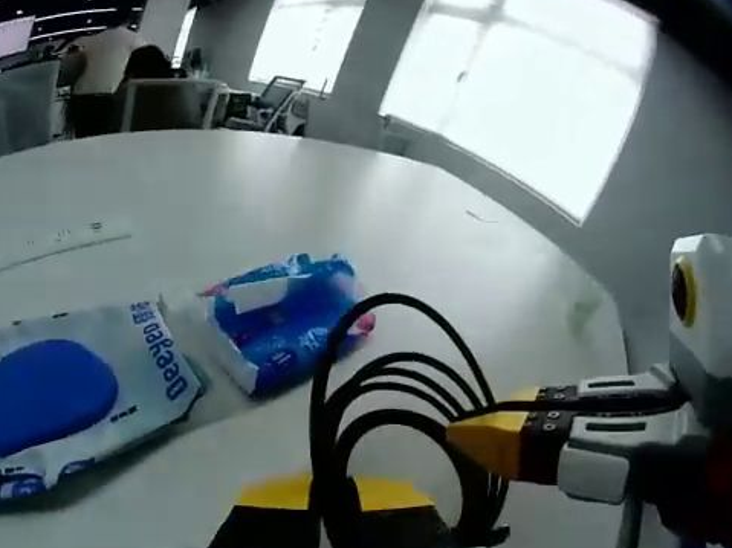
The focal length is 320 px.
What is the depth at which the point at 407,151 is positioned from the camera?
2559 millimetres

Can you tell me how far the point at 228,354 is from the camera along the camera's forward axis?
0.193 meters

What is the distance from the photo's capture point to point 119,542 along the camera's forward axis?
81mm

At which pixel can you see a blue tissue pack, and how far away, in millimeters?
(280, 335), 213 millimeters

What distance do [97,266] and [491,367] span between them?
41.0cm

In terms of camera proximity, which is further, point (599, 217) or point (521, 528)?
point (599, 217)

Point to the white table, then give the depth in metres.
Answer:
(379, 226), 0.512 metres

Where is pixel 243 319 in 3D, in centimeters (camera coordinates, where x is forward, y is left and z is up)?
(20.3, 8.1, -2.9)

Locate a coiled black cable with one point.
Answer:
(387,394)

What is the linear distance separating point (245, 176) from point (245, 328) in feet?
1.351

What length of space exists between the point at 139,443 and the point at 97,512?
52 mm

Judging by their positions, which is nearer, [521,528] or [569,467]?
[569,467]

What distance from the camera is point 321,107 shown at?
4.140 feet

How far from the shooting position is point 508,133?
2026 mm

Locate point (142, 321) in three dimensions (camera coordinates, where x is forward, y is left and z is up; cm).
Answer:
(18.4, 15.3, -2.7)

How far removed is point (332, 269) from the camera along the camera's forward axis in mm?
267

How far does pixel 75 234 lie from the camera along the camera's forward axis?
26.0 cm

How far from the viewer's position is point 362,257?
405mm

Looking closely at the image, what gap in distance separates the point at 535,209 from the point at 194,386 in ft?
7.227

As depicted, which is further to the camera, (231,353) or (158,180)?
(158,180)
